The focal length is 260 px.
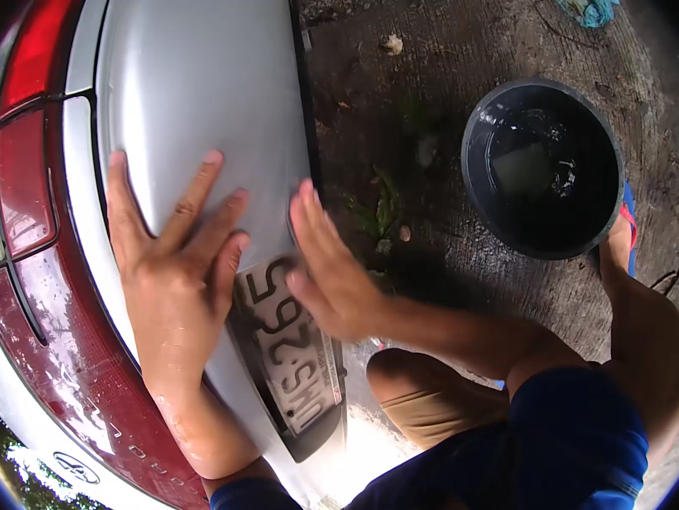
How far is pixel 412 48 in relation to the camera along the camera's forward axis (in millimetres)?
490

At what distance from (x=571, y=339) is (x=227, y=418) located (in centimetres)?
77.5

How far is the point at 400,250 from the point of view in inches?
30.34

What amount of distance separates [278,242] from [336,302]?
85mm

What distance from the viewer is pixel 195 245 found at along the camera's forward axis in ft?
0.527

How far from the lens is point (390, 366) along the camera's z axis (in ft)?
1.950

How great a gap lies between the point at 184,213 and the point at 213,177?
0.123 feet

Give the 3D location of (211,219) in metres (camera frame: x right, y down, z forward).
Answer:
(-0.096, -0.027, 0.178)

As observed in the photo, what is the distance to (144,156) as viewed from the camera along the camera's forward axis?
0.177 m

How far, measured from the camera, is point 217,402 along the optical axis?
0.222m

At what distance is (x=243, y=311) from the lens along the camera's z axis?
30.2cm

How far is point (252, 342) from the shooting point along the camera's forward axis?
318mm

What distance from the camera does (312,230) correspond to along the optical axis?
276 mm

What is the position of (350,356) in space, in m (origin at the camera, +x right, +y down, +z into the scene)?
(0.050, 0.466, 1.148)

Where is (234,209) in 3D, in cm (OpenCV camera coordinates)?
(-8.4, -3.6, 19.6)

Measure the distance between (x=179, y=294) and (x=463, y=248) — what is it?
2.134ft
